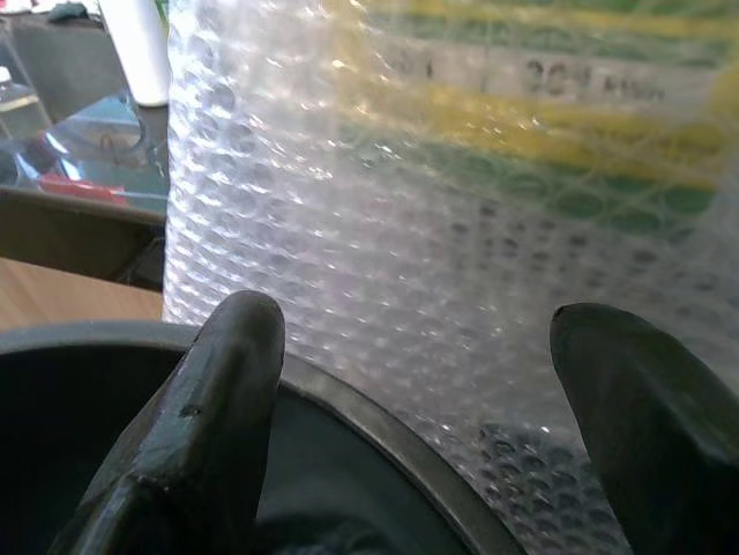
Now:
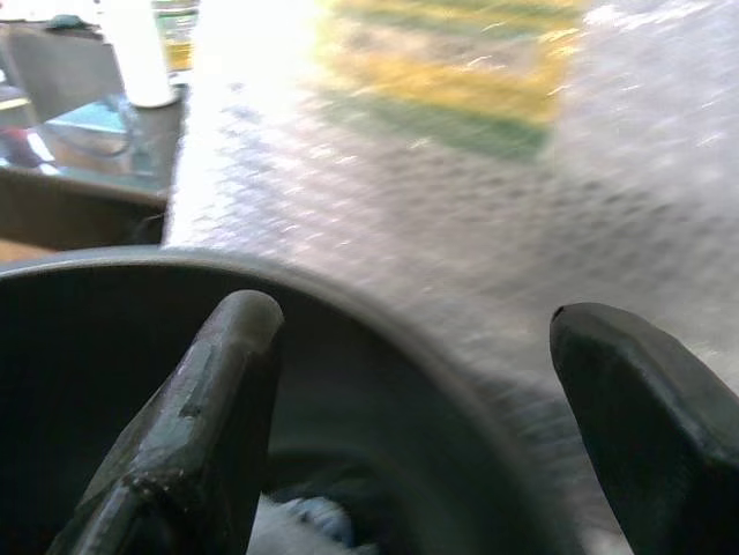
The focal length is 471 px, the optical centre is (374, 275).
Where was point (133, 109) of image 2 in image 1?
[138, 107]
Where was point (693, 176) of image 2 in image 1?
out of view
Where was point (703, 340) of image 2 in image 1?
out of view
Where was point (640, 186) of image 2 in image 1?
out of view
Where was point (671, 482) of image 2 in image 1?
on the gripper
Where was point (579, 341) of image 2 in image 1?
on the gripper
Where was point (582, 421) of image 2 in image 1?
on the gripper
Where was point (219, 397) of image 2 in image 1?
on the gripper
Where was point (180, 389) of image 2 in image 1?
on the gripper
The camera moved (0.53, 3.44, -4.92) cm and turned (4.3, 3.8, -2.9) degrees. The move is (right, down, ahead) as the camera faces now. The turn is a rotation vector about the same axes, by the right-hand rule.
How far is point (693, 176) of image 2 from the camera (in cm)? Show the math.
Match in image 1: out of view, so can't triangulate
Depth ≈ 13.2 cm
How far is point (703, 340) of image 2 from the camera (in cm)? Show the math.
Match in image 1: out of view, so can't triangulate
Depth ≈ 15.3 cm
